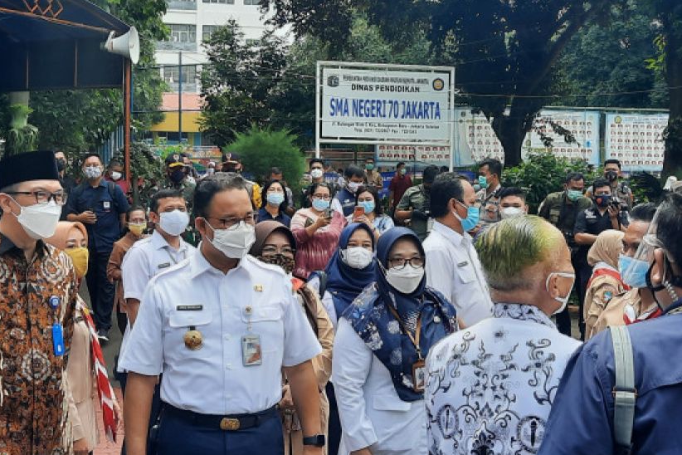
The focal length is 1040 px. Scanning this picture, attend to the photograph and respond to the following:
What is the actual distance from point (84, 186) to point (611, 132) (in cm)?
2125

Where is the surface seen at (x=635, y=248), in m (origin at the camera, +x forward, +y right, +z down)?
(6.27, 1.75, 0.13)

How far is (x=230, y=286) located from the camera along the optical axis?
418 cm

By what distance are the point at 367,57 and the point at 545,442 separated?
39.0 m

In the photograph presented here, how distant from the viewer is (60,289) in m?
4.29

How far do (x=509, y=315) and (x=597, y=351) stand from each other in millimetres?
857

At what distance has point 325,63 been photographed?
20.9 meters

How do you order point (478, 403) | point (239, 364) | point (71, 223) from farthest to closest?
point (71, 223)
point (239, 364)
point (478, 403)

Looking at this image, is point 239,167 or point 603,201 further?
point 239,167

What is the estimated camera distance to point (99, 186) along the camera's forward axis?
12167mm

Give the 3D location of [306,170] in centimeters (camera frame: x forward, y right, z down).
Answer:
(2602, -87, -143)

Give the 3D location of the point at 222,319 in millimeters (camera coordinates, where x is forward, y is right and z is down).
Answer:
(4093, -468, 363)

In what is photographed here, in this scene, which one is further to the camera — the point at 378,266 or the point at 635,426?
the point at 378,266

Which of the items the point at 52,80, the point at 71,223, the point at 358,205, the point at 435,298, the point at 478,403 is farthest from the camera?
the point at 52,80

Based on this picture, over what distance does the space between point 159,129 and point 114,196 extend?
55811 mm

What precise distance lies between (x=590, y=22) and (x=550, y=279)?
91.3 ft

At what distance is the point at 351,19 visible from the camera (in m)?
29.4

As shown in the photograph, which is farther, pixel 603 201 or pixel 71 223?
pixel 603 201

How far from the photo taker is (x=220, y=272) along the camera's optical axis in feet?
13.7

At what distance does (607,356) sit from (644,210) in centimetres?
424

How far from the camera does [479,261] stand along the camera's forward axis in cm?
330

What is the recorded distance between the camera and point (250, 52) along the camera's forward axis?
37248 millimetres

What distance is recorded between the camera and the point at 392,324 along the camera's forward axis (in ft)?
15.2
